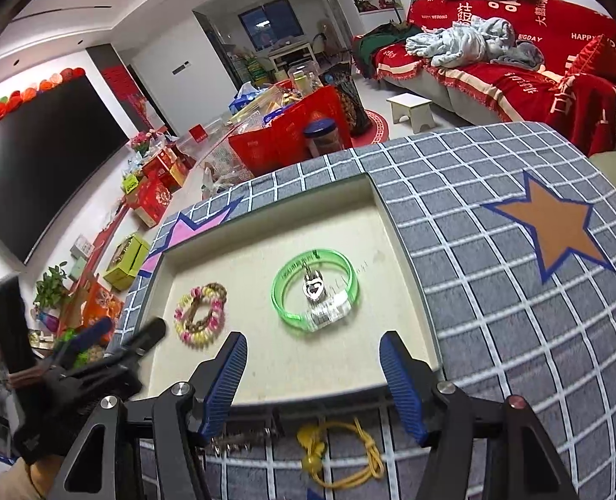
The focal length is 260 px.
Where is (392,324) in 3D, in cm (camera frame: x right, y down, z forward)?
(6.3, 5.5, 18.3)

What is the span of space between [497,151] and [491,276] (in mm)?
212

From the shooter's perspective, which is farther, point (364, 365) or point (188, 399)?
point (364, 365)

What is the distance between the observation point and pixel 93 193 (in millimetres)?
1780

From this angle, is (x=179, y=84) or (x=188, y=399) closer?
(x=188, y=399)

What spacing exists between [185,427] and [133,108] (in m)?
3.858

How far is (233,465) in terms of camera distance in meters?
0.146

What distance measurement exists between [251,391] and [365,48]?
2741 millimetres

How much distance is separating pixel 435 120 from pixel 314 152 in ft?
4.114

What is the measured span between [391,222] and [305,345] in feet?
0.404

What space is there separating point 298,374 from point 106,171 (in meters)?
2.860

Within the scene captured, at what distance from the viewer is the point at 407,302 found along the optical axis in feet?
0.626

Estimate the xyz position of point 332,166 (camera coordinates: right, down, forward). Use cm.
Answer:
(3.4, -12.2, 36.7)

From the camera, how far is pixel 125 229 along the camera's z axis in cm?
177.5

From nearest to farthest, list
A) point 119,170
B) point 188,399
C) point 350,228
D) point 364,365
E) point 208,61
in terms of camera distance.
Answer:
point 188,399, point 364,365, point 350,228, point 119,170, point 208,61

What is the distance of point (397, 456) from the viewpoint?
120mm

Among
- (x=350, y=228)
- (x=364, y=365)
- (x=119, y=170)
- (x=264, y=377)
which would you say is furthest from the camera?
(x=119, y=170)

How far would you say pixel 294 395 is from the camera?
17.2cm

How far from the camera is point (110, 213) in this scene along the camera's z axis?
1873 mm

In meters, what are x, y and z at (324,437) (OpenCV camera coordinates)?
(0.011, 0.127, 0.145)

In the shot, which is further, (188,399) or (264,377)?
(264,377)

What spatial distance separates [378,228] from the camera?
9.99 inches

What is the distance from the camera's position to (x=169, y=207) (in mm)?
2135
